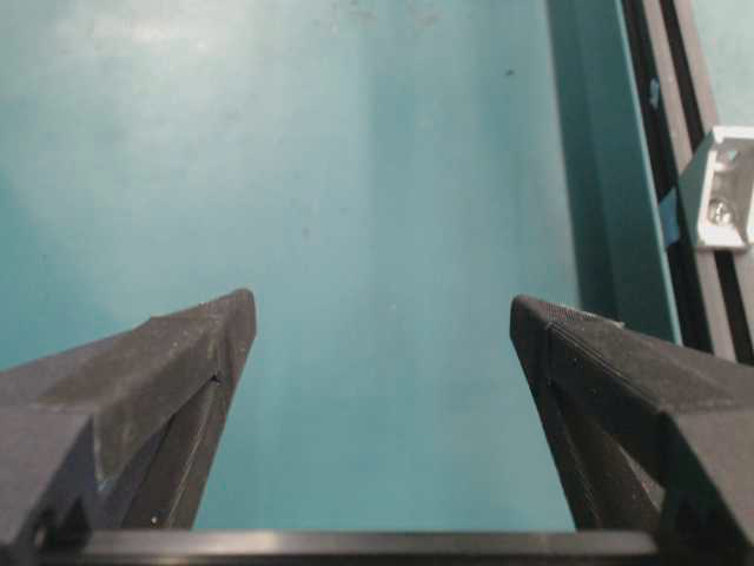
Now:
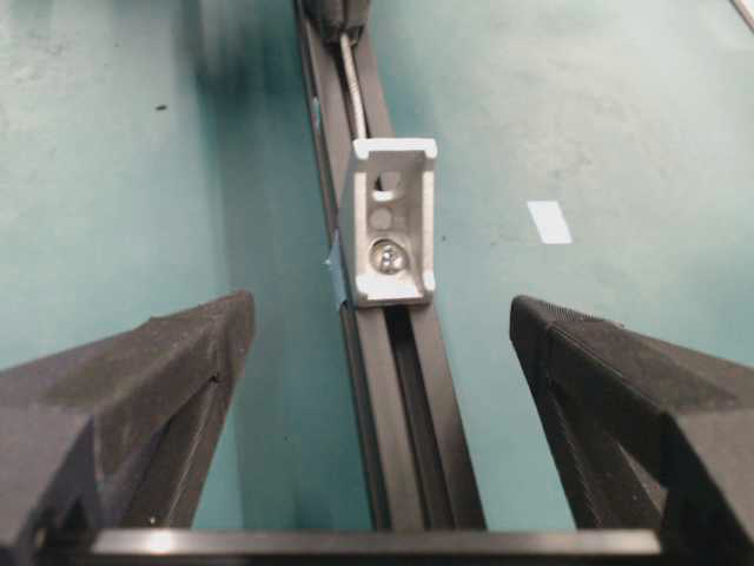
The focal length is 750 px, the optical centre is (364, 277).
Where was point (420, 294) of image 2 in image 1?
[743, 243]
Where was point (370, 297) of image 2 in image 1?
[707, 243]
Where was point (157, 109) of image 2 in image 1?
[507, 74]
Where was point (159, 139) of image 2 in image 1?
[511, 99]
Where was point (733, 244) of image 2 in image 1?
out of view
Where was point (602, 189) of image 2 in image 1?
out of view
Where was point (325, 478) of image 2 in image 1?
hidden
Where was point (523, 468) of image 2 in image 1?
out of view
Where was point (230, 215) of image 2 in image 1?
[568, 164]
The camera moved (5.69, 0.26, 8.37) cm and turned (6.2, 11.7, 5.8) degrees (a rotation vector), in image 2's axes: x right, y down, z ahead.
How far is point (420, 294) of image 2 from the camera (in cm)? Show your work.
Match in image 1: (743, 243)
Lens distortion: small
Corrected for the turn = (743, 243) rotated by (-6.2, -11.7, -5.8) degrees = (565, 296)
Shift in x = 565 − 420 = 145 px
Pixels from centre = 565 − 364 = 201 px
Depth = (focal length × move right − pixels from centre × move ahead) / shift = (750 × 5.69 − 201 × 8.37) / 145 = (4267.5 − 1682.37) / 145 = 2585.13 / 145 = 17.8 cm
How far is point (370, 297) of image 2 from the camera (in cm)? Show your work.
Match in image 1: (707, 243)
Lens distortion: small
Corrected for the turn = (707, 243) rotated by (-6.2, -11.7, -5.8) degrees = (535, 299)
Shift in x = 535 − 370 = 165 px
Pixels from centre = 535 − 364 = 171 px
Depth = (focal length × move right − pixels from centre × move ahead) / shift = (750 × 5.69 − 171 × 8.37) / 165 = (4267.5 − 1431.27) / 165 = 2836.23 / 165 = 17.2 cm
